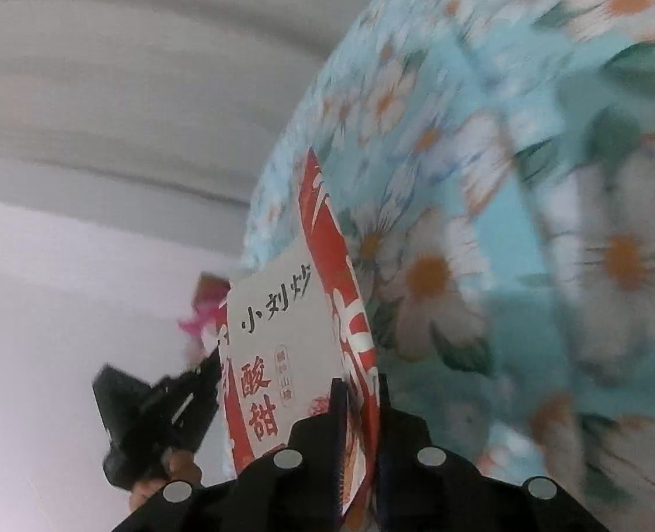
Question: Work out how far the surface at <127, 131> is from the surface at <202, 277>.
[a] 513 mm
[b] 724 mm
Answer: [b]

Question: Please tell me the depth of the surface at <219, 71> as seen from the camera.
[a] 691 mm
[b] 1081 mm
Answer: [b]

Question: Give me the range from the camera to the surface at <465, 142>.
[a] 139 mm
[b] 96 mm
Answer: [a]

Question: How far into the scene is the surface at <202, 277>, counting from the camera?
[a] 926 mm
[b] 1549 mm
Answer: [b]

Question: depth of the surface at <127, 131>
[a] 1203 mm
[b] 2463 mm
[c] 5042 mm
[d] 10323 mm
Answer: [a]

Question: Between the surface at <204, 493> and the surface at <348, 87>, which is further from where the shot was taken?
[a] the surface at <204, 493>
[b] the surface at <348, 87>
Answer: [b]

